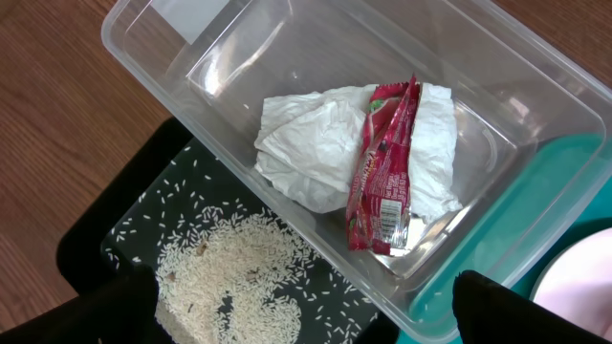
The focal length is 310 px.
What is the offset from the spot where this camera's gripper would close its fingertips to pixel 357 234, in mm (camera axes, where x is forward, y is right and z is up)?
(105, 33, -6)

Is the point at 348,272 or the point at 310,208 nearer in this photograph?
the point at 348,272

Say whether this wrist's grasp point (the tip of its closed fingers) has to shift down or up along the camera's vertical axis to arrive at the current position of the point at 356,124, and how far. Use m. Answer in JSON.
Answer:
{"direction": "up", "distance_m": 0.072}

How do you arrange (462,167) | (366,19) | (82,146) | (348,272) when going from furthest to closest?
1. (82,146)
2. (366,19)
3. (462,167)
4. (348,272)

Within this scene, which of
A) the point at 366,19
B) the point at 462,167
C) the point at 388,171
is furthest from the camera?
the point at 366,19

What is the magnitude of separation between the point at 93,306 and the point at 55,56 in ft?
1.30

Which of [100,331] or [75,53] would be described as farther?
[75,53]

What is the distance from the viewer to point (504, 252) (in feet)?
0.88

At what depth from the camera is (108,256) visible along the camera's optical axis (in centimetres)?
31.6

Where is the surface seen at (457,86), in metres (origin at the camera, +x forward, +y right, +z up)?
(0.281, 0.137, 0.079)

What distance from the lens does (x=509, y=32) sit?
0.19 metres

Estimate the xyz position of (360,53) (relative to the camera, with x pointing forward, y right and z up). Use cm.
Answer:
(30.1, 5.1, 11.7)

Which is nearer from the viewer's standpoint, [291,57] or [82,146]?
[291,57]

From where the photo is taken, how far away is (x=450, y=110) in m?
0.27

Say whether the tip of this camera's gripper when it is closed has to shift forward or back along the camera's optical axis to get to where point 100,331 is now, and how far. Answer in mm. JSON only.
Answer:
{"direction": "back", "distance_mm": 25}

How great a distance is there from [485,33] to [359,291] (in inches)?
8.96

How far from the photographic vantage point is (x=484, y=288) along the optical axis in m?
0.08

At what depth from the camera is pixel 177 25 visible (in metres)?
0.27

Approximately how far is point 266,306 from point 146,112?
233 millimetres

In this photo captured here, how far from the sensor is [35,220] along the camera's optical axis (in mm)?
331

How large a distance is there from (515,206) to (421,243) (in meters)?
0.09

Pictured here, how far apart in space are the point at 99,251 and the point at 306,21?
31.6cm

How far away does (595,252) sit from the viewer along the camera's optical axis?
0.25 meters

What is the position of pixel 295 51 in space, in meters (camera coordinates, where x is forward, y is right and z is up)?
(0.309, -0.011, 0.121)

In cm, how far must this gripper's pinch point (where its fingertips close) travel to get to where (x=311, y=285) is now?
20.6

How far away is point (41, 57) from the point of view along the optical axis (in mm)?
346

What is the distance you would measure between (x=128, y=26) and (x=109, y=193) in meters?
0.14
